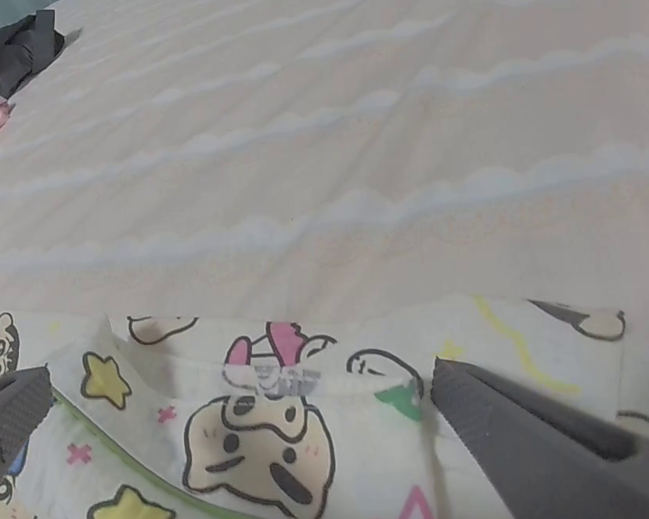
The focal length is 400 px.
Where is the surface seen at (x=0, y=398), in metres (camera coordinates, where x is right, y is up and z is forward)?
(-0.064, -0.032, 0.066)

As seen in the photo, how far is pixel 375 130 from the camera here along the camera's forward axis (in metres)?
0.206

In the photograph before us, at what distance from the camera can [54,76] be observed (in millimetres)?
459

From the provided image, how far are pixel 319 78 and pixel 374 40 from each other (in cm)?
5.0

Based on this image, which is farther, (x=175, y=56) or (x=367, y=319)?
(x=175, y=56)

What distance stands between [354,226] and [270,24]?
0.798ft

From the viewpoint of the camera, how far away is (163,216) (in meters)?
0.218

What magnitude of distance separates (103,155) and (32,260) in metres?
0.100

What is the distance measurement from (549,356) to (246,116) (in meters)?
0.216

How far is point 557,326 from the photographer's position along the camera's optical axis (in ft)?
0.347

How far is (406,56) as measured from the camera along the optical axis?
9.16 inches

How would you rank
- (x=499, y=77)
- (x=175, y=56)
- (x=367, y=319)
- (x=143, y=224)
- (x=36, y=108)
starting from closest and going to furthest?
(x=367, y=319) → (x=499, y=77) → (x=143, y=224) → (x=175, y=56) → (x=36, y=108)

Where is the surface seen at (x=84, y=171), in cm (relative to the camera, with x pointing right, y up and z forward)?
(-18.7, 6.4, 27.5)

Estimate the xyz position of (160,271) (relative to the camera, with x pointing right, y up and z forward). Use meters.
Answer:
(-0.083, -0.008, 0.197)

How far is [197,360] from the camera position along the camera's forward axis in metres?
0.153

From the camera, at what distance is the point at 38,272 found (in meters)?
0.224

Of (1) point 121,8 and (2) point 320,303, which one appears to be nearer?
(2) point 320,303

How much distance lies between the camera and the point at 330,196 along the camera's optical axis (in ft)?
0.630

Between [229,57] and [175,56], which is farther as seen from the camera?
[175,56]

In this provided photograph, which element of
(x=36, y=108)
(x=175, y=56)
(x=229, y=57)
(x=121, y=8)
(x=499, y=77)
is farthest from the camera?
(x=121, y=8)

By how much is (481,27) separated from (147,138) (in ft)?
0.805

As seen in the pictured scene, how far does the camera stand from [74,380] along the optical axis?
0.119 meters

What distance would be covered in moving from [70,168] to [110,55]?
0.752 ft
